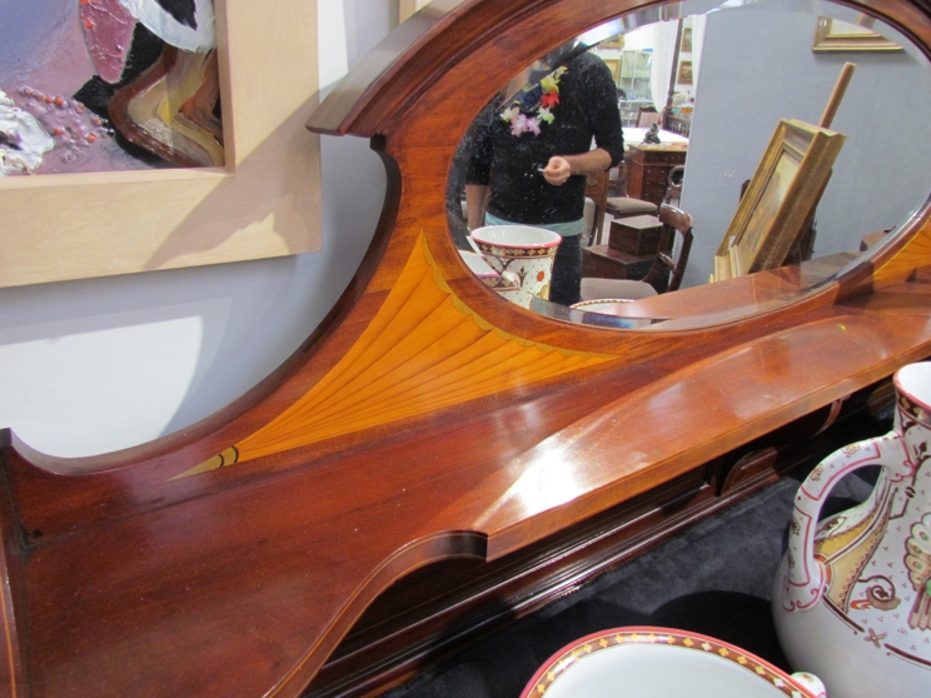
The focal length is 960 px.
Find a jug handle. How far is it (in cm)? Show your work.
Pixel: (810, 509)
Opposite edges: (782, 606), (890, 432)
Size in pixels = √((890 − 782)² + (606 − 432)²) = 205 px
Real size ≈ 14.0 cm
Distance from the camera = focal length × real size ÷ size in pixels = 960 × 14.0 ÷ 205 = 65.6 cm
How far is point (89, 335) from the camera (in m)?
0.56
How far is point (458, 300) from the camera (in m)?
0.63
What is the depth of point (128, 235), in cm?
53.5
